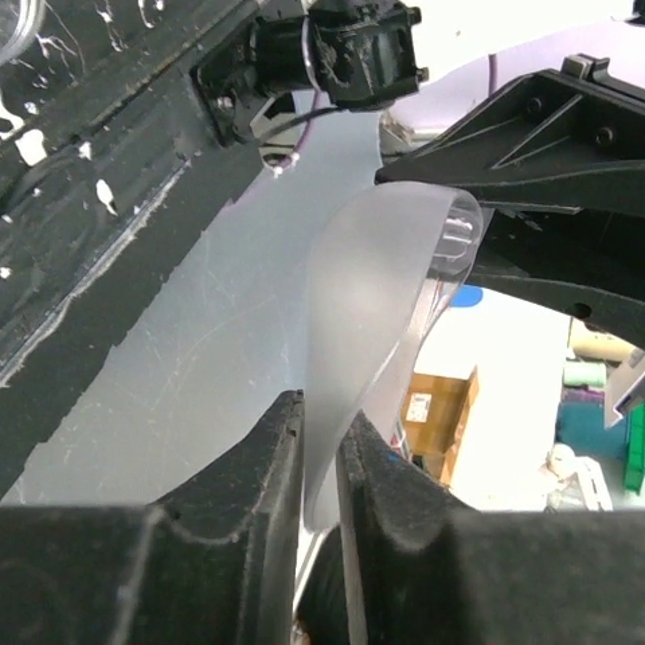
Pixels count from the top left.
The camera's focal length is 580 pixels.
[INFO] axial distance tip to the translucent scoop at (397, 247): 2.4 centimetres
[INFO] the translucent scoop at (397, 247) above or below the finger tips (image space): above
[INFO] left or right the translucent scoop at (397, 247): right
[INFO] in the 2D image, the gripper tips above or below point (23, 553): above
